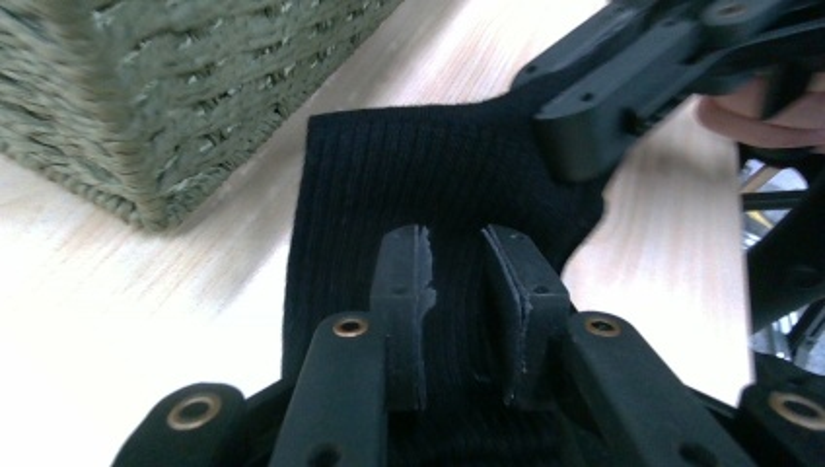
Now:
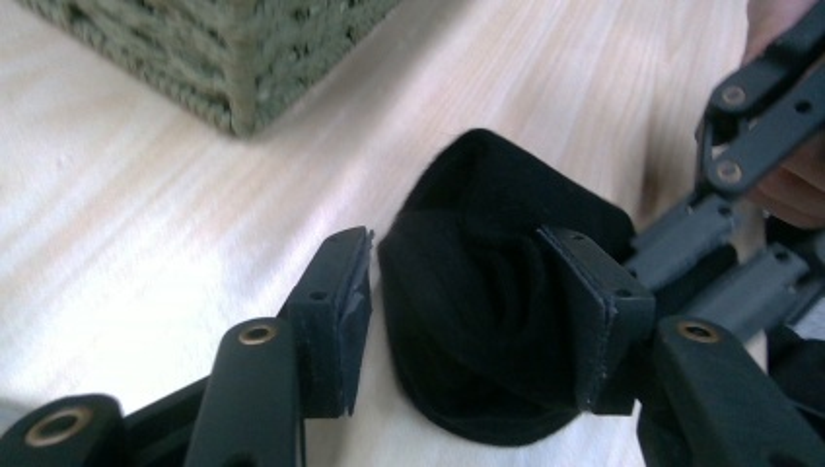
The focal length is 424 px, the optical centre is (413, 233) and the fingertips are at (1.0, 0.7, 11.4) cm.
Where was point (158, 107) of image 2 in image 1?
[68, 207]
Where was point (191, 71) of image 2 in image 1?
[90, 175]
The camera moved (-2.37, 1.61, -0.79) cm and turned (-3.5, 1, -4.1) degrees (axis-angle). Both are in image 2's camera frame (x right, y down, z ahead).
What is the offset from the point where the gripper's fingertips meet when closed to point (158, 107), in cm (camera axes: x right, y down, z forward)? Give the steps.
In image 1: (68, 207)
Lens distortion: small
Without the rotation = (68, 207) rotated by (3.5, -1, 4.1) degrees = (57, 155)
Shift in x = 57 - 158 = -101 px
Pixels from centre = 57 - 413 = -356 px
Depth = (focal length * move right - pixels from centre * move ahead) / shift = (424 * (-2.37) - (-356) * (-0.79)) / (-101) = (-1004.88 - 281.24) / (-101) = -1286.12 / (-101) = 12.7 cm
Right of the camera = (x - centre x) * depth / focal length = (158 - 413) * 12.7 / 424 = -7.6 cm
Down from the camera = (y - centre y) * depth / focal length = (107 - 233) * 12.7 / 424 = -3.8 cm
Offset = (right, down, depth) - fingertips = (-7.6, -3.8, 12.7) - (1.0, 0.7, 11.4) = (-8.6, -4.5, 1.3) cm
If I closed now, would that point be between the fingertips? no
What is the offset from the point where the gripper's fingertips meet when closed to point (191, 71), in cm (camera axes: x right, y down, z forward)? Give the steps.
In image 1: (90, 175)
Lens distortion: small
Without the rotation = (90, 175) rotated by (3.5, -1, 4.1) degrees = (80, 123)
Shift in x = 80 - 191 = -111 px
Pixels from centre = 80 - 413 = -333 px
Depth = (focal length * move right - pixels from centre * move ahead) / shift = (424 * (-2.37) - (-333) * (-0.79)) / (-111) = (-1004.88 - 263.07) / (-111) = -1267.95 / (-111) = 11.4 cm
Right of the camera = (x - centre x) * depth / focal length = (191 - 413) * 11.4 / 424 = -6.0 cm
Down from the camera = (y - centre y) * depth / focal length = (71 - 233) * 11.4 / 424 = -4.4 cm
Offset = (right, down, depth) - fingertips = (-6.0, -4.4, 11.4) - (1.0, 0.7, 11.4) = (-7.0, -5.1, 0.0) cm
If I closed now, would that point be between the fingertips? no
